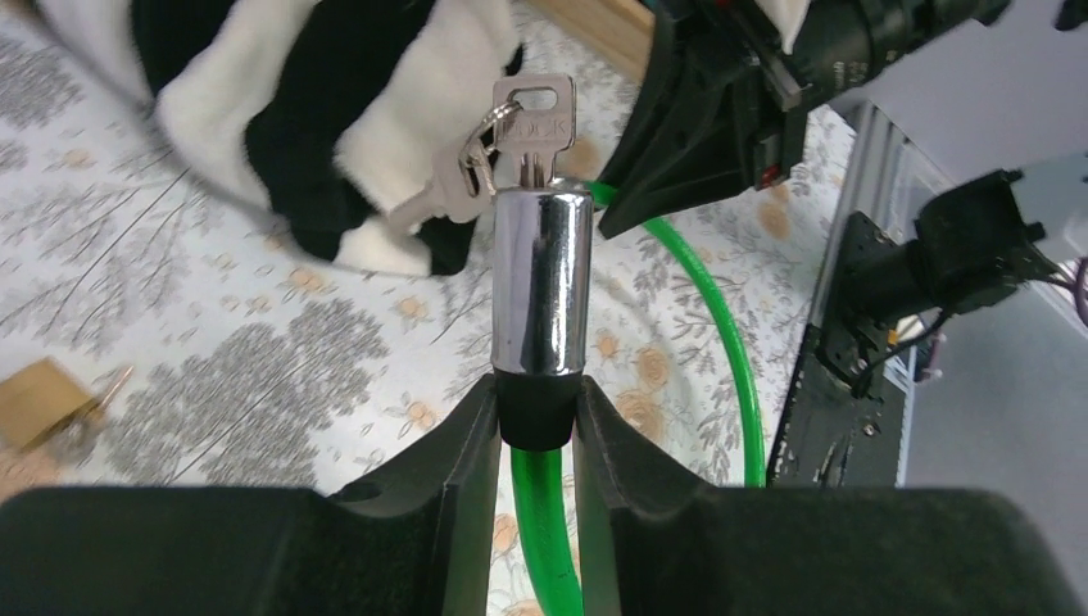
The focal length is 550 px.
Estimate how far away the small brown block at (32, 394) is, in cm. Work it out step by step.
Actual span ≈ 2.7 cm
Endpoints: (18, 372), (54, 429)
Span in pixels = √((54 − 18)² + (429 − 372)²) = 67 px
Distance = focal length × actual span ÷ span in pixels = 550 × 2.7 ÷ 67 = 22.2 cm
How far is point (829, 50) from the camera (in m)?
0.217
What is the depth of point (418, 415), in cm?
30.1
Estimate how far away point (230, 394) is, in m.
0.263
